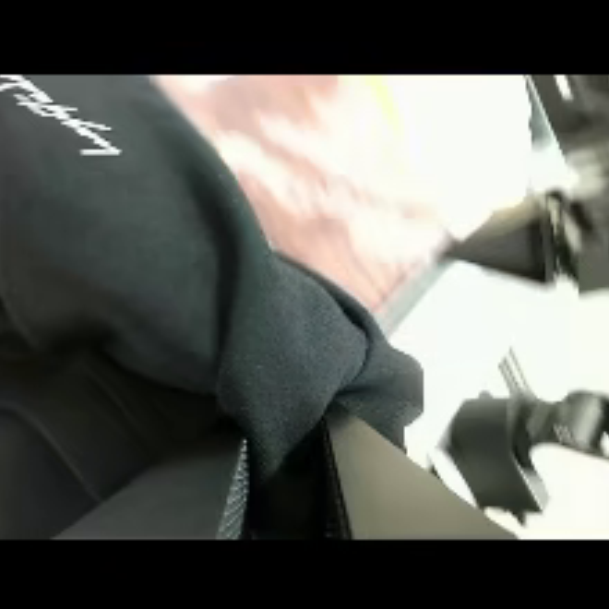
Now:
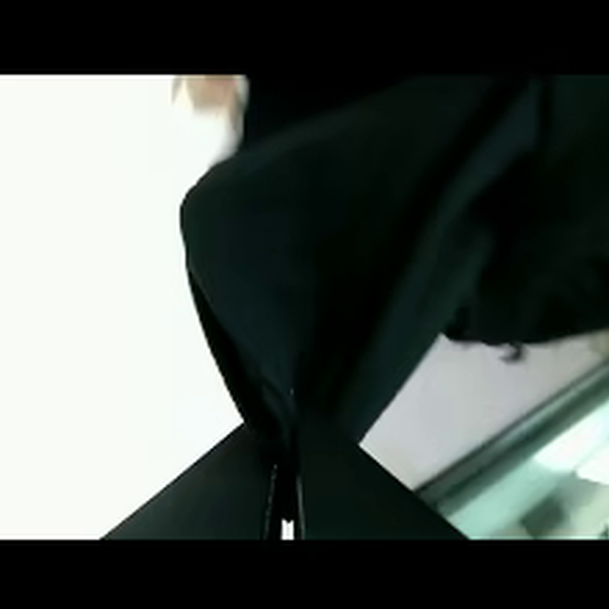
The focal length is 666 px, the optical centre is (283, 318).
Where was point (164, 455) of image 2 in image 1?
out of view
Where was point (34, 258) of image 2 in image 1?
out of view
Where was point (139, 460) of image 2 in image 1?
out of view
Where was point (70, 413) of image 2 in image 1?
out of view
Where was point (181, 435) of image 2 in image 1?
out of view
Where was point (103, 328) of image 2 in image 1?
out of view
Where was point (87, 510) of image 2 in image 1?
out of view
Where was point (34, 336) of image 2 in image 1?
out of view
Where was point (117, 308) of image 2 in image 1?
out of view
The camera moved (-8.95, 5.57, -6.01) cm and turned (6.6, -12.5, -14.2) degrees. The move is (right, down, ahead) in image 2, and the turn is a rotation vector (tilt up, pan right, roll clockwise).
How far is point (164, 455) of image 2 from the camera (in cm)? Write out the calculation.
Match in image 1: out of view, so can't triangulate
Estimated depth ≈ 43.2 cm
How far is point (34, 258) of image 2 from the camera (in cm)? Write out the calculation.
Match in image 1: out of view, so can't triangulate
Estimated depth ≈ 39.5 cm
